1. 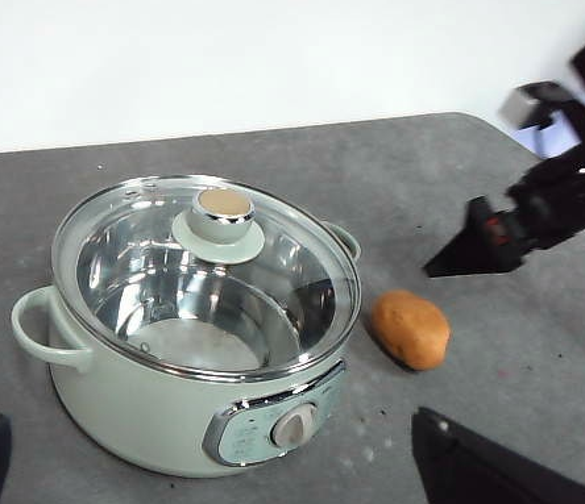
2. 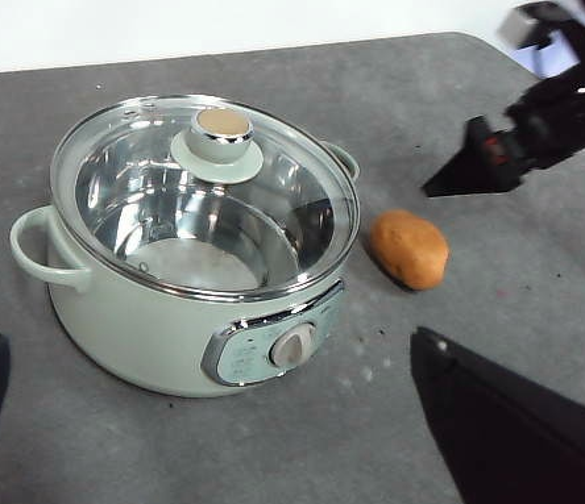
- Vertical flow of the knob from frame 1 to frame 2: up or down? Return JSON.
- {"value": "up"}
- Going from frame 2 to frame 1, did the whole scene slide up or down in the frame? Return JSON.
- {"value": "down"}
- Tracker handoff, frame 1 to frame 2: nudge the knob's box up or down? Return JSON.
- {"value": "up"}
